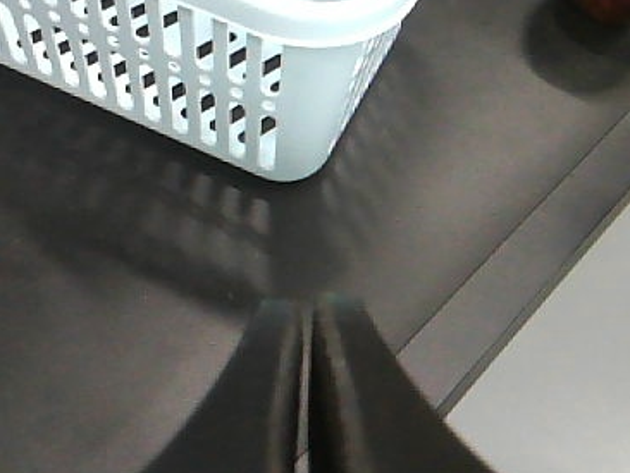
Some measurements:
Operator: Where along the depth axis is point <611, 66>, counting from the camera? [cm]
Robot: Point <611, 66> sits about 52.7 cm away.
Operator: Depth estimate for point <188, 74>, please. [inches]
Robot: Roughly 15.9 in from the viewpoint.
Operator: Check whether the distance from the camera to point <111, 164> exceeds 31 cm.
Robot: Yes.
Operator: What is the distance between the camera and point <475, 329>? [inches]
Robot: 13.5 in, roughly.
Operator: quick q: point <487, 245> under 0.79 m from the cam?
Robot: Yes.
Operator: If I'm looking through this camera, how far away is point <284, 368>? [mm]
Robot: About 96 mm.
